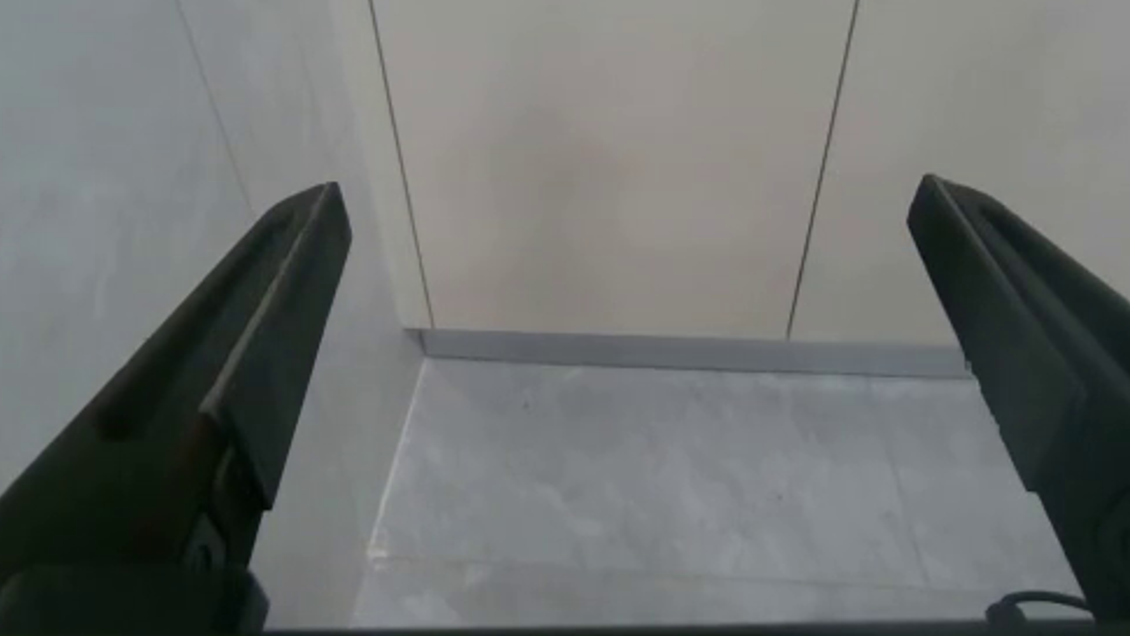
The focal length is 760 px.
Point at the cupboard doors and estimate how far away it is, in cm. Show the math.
Pixel: (604, 43)
Endpoints: (387, 74), (839, 74)
Size in the image = 839 - 387 = 452 px
Real size ≈ 37.3 cm
Distance from the camera = focal length × real size / size in the image = 760 × 37.3 / 452 = 62.7 cm
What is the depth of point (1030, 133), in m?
0.65
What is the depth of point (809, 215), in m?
0.71
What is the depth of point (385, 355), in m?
0.78
